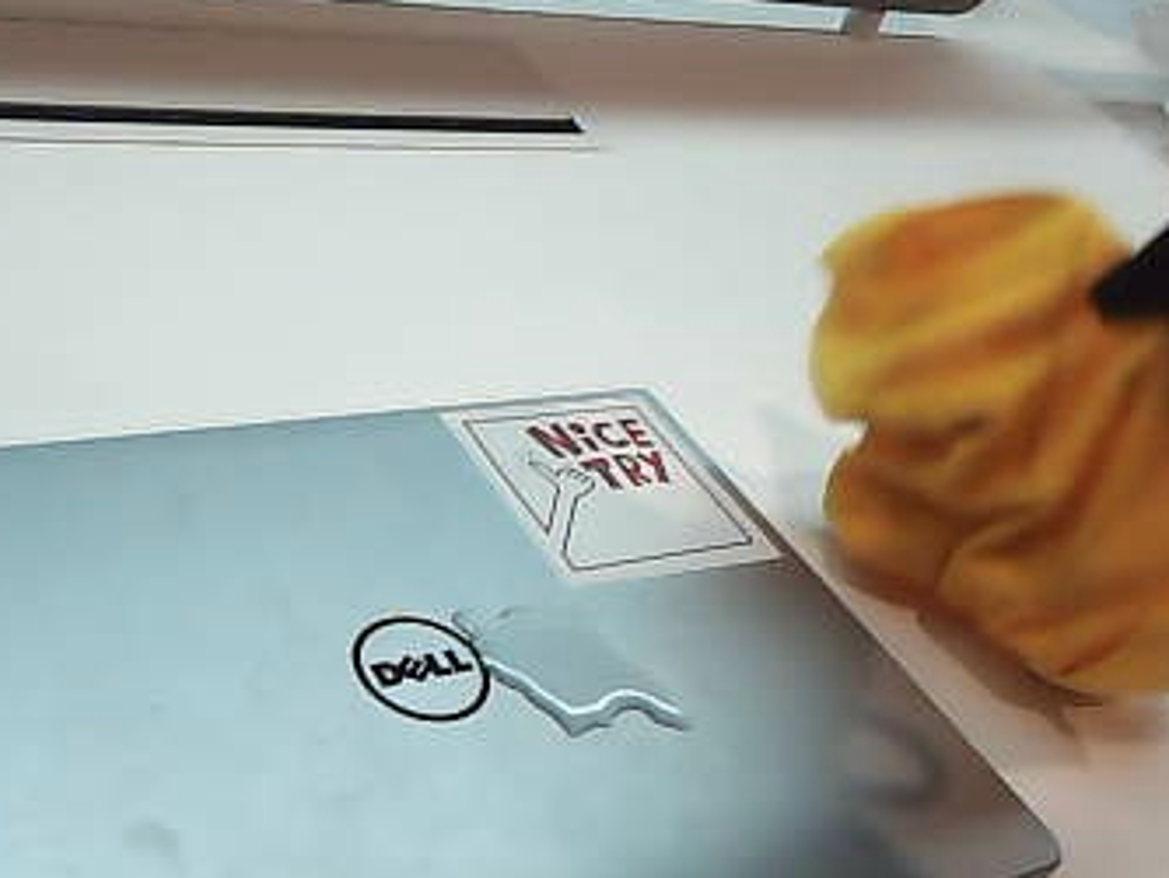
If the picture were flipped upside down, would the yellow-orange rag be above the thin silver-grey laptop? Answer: no
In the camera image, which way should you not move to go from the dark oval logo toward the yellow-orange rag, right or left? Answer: left
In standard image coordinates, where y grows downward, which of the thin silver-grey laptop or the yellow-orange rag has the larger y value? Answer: the thin silver-grey laptop
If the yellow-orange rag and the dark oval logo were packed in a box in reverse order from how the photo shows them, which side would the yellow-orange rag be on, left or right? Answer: left
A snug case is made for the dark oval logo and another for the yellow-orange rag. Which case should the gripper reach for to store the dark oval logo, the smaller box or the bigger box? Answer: the smaller box
